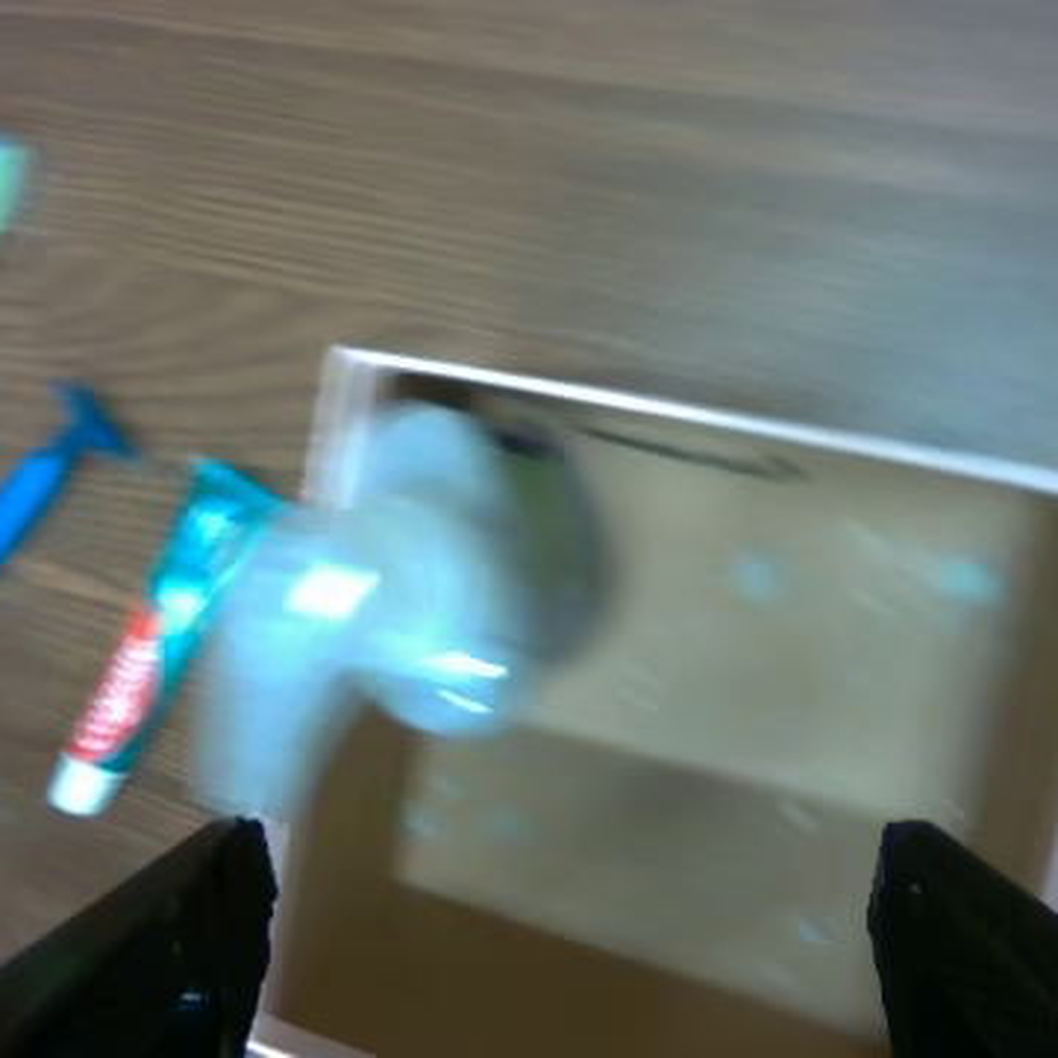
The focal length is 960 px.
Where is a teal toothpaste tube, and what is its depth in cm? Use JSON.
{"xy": [227, 512], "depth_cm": 35.4}
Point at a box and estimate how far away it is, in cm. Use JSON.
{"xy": [868, 656], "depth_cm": 30.5}
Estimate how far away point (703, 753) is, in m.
0.319
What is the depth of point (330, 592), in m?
0.222
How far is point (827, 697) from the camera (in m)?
0.309
